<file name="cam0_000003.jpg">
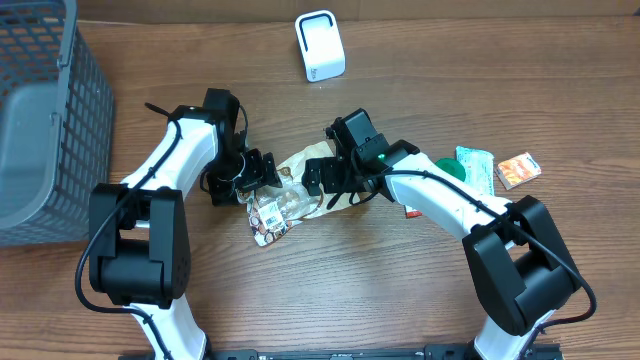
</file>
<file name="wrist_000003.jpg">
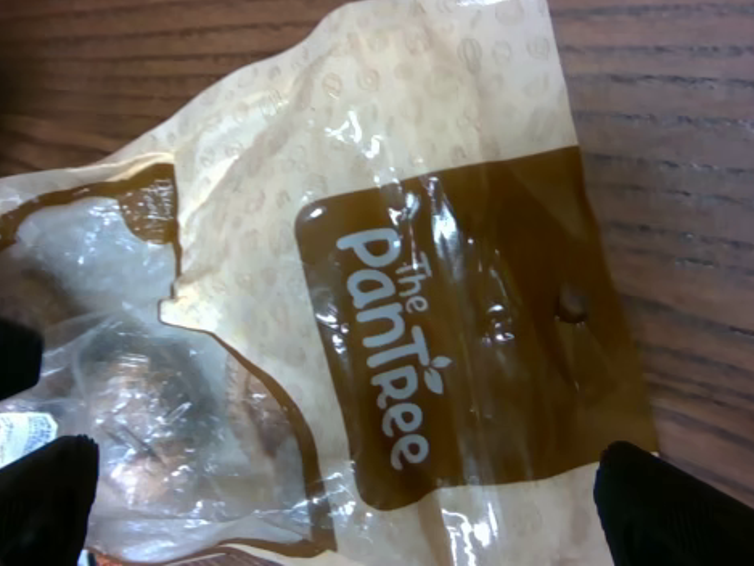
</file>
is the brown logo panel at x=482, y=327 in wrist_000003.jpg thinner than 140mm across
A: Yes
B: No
A: Yes
